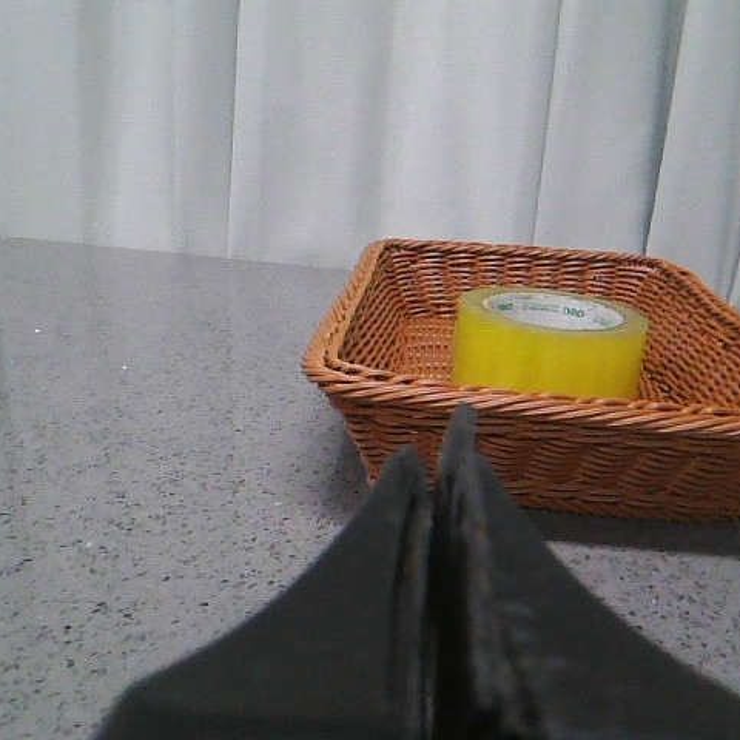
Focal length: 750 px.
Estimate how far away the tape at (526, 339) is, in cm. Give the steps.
Actual span ~ 10.6 cm
Edge pixels: (453, 332), (644, 350)
Span in the image = sqrt((644 - 453)**2 + (350 - 332)**2) = 192 px
Distance = focal length * actual span / span in the image = 750 * 10.6 / 192 = 41.4 cm
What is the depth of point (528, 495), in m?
0.332
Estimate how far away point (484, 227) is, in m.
0.778
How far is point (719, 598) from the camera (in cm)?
29.4
